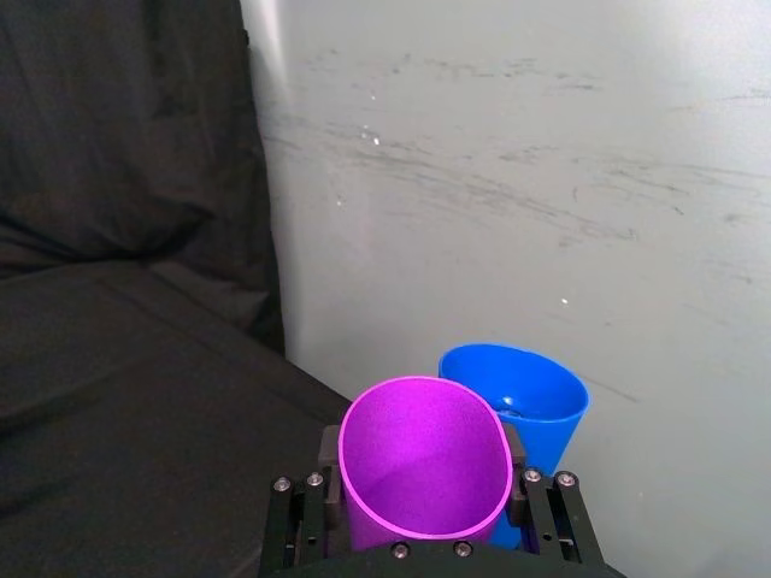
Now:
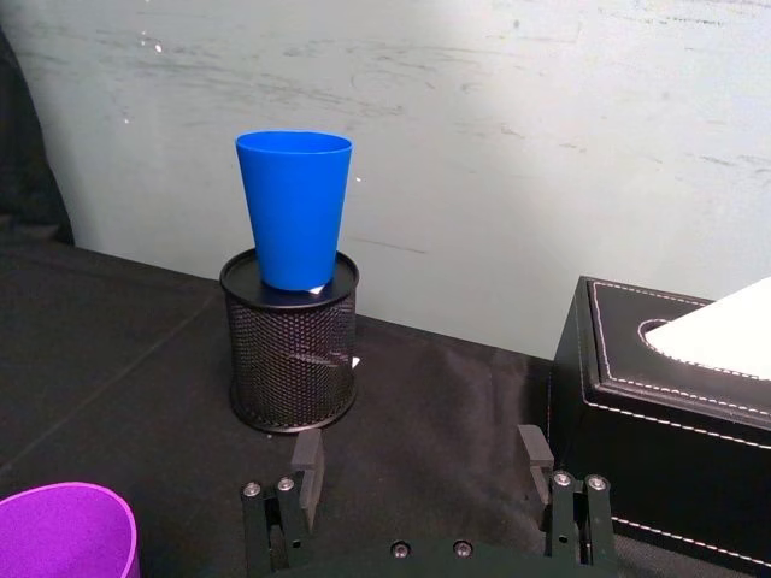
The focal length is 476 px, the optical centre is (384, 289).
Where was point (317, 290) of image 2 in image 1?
out of view
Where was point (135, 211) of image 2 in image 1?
[335, 283]
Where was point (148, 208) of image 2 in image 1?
[346, 283]
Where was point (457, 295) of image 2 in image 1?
[676, 461]
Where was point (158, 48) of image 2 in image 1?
[376, 142]
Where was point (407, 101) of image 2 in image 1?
[643, 225]
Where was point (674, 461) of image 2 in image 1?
out of view
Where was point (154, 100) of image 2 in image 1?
[366, 188]
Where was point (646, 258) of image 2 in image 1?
out of view
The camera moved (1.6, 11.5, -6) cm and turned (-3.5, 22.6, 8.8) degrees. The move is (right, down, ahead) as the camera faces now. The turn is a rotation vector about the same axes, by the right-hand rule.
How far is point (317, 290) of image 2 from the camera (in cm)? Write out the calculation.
Same point in image 1: out of view, so can't triangulate
Depth ≈ 27.8 cm
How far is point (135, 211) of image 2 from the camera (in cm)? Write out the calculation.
Same point in image 1: (335, 283)
Lens distortion: small
Corrected for the turn = (335, 283) rotated by (3.5, -22.6, -8.8) degrees = (123, 275)
Disparity in y = 275 - 211 = 64 px
Pixels from centre = 275 - 289 = -14 px
Depth = (focal length · move down - pixels from centre · move ahead) / disparity = (476 · 11.5 - (-14) · (-6)) / 64 = (5474 - 84) / 64 = 5390 / 64 = 84.2 cm
